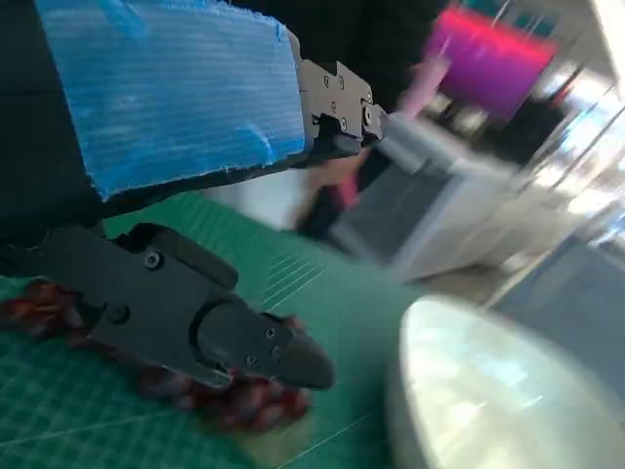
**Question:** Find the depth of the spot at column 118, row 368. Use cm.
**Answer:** 22.3 cm

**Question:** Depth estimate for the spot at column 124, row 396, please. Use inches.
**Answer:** 8.3 in

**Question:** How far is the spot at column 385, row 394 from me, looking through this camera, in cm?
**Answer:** 30.0 cm

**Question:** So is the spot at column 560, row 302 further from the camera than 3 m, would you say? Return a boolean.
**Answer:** False

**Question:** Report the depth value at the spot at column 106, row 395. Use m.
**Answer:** 0.208 m

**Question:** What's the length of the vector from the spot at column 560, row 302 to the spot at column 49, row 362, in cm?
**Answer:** 117.0 cm

